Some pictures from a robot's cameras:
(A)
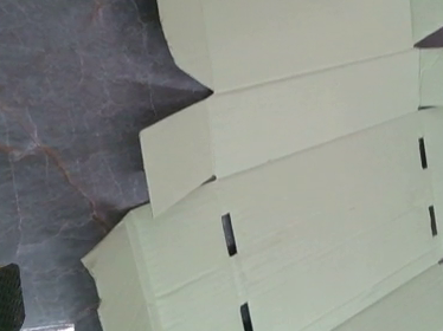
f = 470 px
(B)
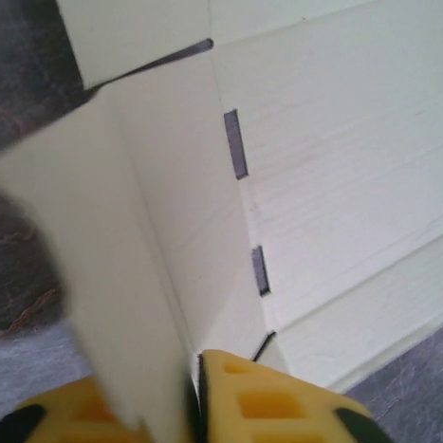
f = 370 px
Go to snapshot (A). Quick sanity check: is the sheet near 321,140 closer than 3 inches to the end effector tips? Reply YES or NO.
NO

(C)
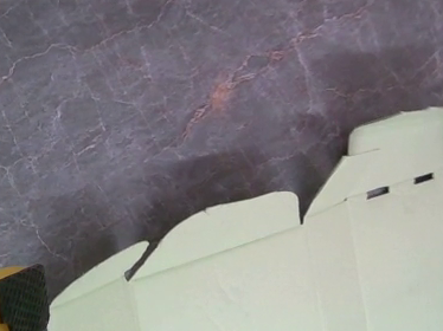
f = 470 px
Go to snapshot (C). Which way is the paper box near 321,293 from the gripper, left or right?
Right.

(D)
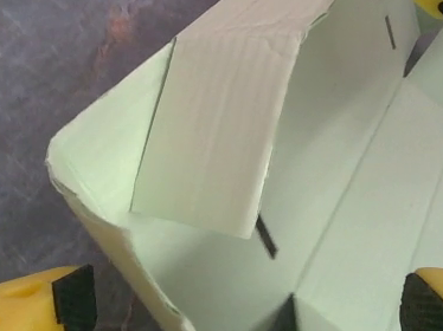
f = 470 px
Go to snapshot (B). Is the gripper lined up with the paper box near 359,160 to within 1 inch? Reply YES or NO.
NO

